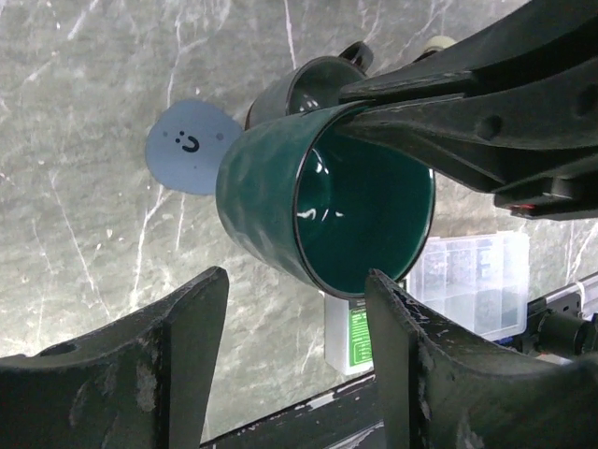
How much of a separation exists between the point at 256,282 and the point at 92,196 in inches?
6.43

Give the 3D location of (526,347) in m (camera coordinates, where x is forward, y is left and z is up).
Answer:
(0.578, -0.335, -0.181)

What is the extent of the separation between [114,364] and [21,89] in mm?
321

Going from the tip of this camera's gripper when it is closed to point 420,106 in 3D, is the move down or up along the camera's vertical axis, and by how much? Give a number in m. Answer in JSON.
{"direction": "up", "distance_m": 0.063}

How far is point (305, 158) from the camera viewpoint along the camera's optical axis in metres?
0.155

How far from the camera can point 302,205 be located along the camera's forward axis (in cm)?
23.5

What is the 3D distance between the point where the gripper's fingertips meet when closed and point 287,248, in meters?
0.018

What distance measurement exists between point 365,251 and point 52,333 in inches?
10.38

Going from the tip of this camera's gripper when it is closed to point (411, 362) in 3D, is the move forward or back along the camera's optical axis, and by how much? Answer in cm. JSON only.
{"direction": "back", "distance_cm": 6.9}

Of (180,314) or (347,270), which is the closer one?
(180,314)

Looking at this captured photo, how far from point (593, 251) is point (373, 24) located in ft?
1.834

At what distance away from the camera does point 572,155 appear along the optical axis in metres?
0.119

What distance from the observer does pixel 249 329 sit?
1.306 ft

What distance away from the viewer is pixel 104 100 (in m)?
0.329

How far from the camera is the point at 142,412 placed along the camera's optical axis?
77 millimetres

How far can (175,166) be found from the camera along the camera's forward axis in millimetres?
356

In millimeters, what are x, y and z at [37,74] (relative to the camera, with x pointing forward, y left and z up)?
(308, 197, 113)

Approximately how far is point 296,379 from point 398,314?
35.9 cm

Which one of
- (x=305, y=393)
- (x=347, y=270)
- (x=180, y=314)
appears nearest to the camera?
(x=180, y=314)

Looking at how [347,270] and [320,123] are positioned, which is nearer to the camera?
[320,123]

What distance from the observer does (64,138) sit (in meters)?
0.319

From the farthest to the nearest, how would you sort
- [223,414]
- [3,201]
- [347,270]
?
[223,414], [3,201], [347,270]

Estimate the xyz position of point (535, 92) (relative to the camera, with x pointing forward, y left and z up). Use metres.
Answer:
(0.113, -0.068, 0.038)

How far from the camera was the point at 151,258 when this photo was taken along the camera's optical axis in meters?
0.353

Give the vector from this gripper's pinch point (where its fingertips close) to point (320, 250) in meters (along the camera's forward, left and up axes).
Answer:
(0.076, -0.014, 0.004)

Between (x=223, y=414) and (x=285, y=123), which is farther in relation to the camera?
(x=223, y=414)

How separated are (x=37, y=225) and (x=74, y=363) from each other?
0.299m
